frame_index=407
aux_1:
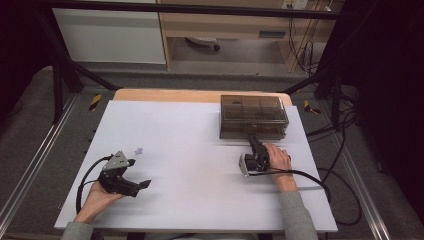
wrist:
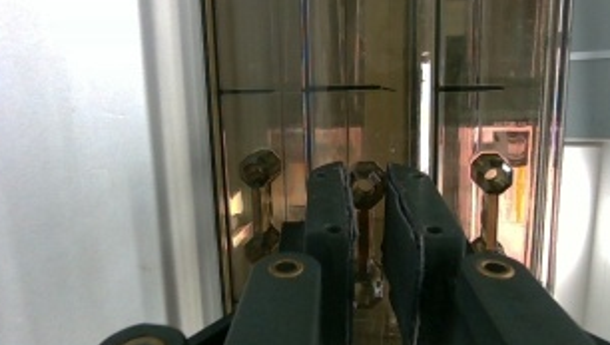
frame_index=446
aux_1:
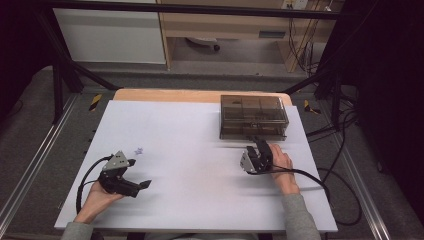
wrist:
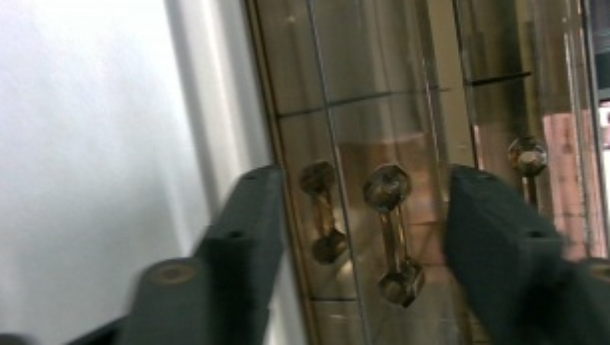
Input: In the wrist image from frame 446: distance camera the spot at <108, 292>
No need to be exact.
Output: 99 mm
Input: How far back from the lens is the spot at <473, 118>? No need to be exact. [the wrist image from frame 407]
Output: 99 mm
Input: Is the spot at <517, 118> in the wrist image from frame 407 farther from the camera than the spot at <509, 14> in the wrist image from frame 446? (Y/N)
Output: N
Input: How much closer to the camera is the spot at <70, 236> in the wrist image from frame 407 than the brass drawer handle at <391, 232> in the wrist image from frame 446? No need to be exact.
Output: 54 mm
